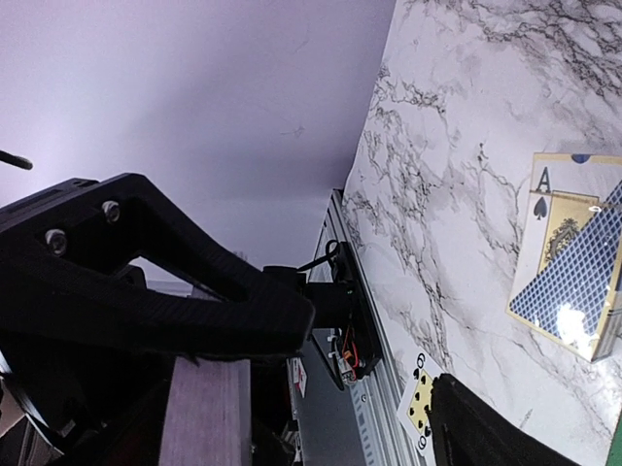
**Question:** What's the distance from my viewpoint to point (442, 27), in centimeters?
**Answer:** 25.8 centimeters

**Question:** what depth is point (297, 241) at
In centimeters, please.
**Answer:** 66.5 centimeters

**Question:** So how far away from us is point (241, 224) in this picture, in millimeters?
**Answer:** 623 millimeters

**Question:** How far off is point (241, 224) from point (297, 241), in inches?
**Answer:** 4.6 inches

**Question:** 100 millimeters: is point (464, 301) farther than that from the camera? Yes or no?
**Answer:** yes

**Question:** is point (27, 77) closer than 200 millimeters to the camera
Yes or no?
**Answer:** no

